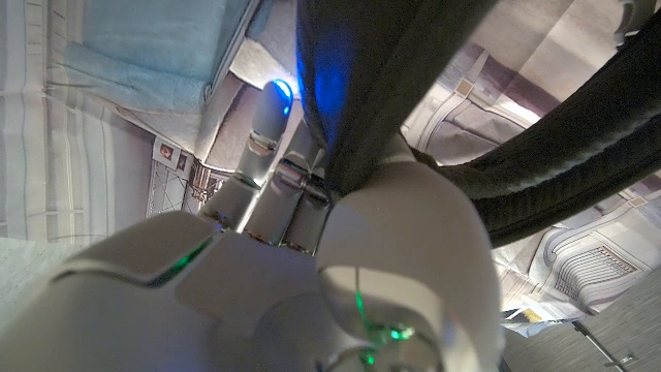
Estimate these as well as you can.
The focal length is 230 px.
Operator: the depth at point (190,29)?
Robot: 34.3 cm
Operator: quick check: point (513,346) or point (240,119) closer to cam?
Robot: point (240,119)
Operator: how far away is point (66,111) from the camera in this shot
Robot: 40.7 cm
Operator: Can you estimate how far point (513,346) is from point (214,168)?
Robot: 239.2 cm
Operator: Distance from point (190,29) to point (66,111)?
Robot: 28.1 cm
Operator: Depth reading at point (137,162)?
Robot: 44.7 cm
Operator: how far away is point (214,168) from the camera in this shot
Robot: 43.0 cm
